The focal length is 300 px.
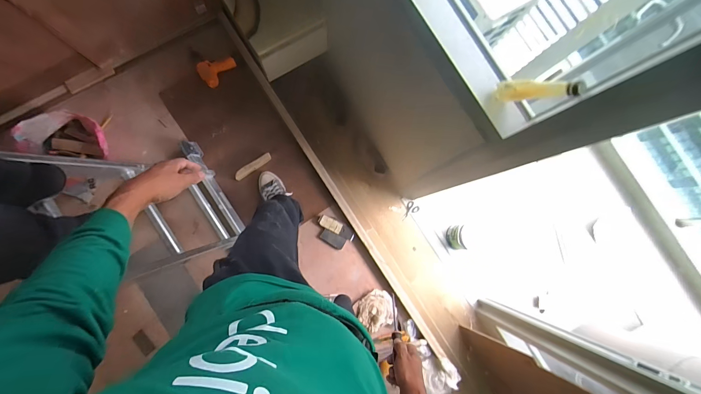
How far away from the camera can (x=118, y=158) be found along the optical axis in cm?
135.4

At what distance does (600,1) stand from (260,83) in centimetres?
151.3

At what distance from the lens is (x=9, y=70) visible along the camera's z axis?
113.1 centimetres

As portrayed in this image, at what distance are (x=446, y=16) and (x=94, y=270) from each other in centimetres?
92.4

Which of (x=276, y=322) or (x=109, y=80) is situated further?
(x=109, y=80)

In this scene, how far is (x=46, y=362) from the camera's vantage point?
0.860 feet

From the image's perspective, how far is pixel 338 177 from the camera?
1809 millimetres

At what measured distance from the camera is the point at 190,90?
1.411m

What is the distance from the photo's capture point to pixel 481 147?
899 millimetres

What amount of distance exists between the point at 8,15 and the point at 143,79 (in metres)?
0.440

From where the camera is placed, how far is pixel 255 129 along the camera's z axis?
1418 millimetres

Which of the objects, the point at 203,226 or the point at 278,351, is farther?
the point at 203,226

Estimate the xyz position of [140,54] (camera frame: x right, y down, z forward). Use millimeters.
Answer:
(-961, -653, 1377)

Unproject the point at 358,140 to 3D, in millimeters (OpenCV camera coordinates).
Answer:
(45, -328, 1749)

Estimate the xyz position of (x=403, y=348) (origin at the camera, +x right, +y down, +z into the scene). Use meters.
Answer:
(0.123, 0.349, 0.694)

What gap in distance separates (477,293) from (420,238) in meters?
0.477

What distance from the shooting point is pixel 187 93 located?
1410 mm

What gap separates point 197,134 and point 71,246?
115.1cm

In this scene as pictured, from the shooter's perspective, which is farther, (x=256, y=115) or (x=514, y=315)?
(x=514, y=315)

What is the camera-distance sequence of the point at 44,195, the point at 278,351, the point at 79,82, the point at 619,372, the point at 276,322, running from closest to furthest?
the point at 278,351
the point at 276,322
the point at 44,195
the point at 619,372
the point at 79,82

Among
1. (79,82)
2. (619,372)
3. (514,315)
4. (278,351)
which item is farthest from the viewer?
(514,315)

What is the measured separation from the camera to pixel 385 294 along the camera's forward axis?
140.2 cm

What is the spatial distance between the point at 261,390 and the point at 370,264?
1214 mm
